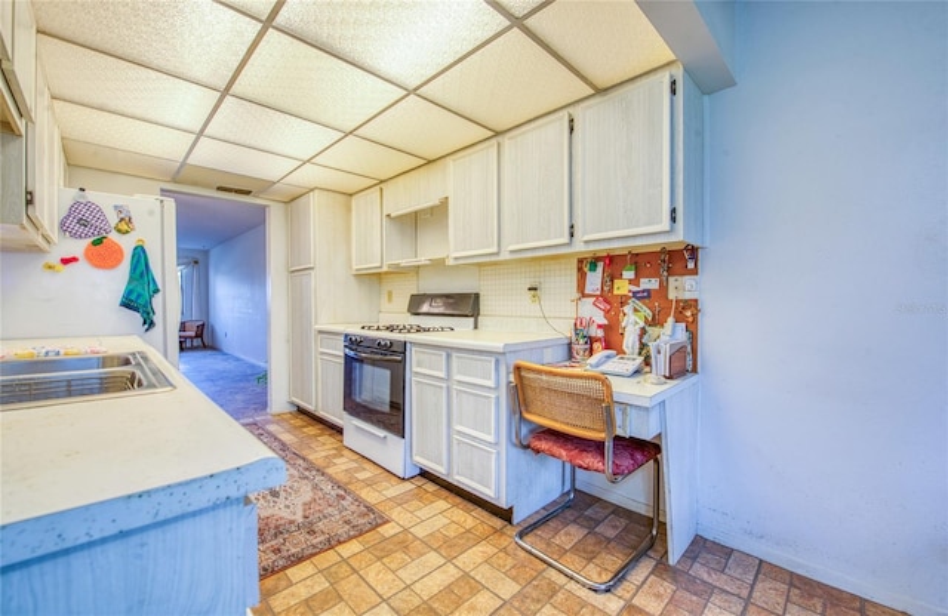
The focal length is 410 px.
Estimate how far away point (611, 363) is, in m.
2.016
